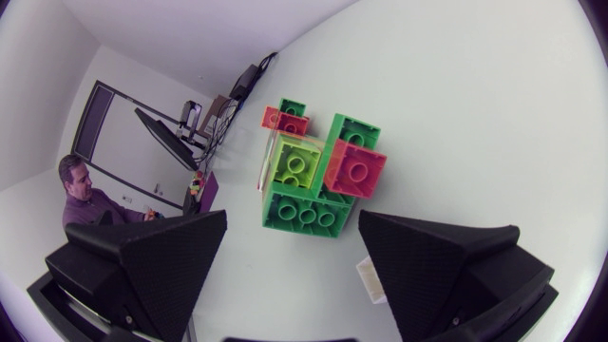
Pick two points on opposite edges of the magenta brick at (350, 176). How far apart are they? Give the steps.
True size ≈ 3.1 cm
Edge pixels: (345, 194), (361, 147)
Size in the image = √((361 − 345)² + (194 − 147)²) = 50 px
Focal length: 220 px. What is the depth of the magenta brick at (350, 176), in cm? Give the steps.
Distance from the camera = focal length × true size ÷ size in the image = 220 × 3.1 ÷ 50 = 13.6 cm
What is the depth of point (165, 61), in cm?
155.1
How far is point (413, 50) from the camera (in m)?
0.189
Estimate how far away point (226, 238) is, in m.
0.409
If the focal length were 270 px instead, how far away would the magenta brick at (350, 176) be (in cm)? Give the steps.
Distance from the camera = focal length × true size ÷ size in the image = 270 × 3.1 ÷ 50 = 16.7 cm
